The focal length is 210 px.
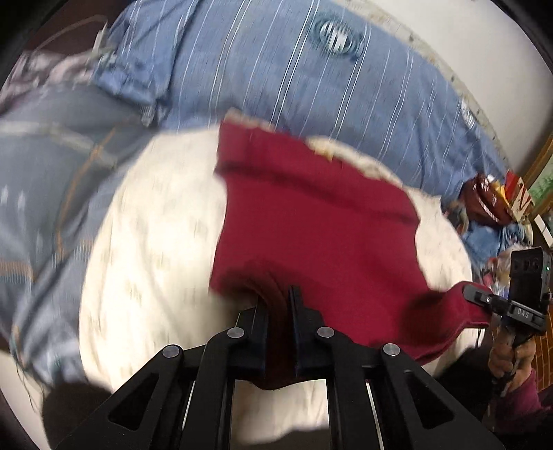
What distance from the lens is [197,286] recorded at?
0.666ft

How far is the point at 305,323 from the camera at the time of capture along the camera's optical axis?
84mm

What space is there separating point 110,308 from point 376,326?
29.5cm

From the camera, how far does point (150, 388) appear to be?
0.05m

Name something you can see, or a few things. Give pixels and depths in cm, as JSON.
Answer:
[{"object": "cream quilted cloth", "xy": [156, 249], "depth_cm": 21.0}, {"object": "blue striped bedsheet", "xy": [277, 69], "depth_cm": 37.6}, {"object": "dark red garment", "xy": [310, 224], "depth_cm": 28.9}]

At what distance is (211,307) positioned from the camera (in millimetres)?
196

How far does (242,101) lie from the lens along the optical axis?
401 millimetres

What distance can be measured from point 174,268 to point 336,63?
0.55 m

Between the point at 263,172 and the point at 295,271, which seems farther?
the point at 263,172

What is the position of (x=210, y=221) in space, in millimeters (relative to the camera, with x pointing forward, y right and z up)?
(256, -86, 18)

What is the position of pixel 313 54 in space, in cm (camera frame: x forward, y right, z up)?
(36.3, 8.0, 42.8)

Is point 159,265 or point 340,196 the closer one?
point 159,265

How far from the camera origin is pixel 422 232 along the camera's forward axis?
450mm

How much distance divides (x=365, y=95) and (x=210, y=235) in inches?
20.13

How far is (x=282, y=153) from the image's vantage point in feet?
1.18

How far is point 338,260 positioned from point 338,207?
104mm

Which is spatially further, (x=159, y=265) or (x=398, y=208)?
(x=398, y=208)

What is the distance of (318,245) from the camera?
271mm
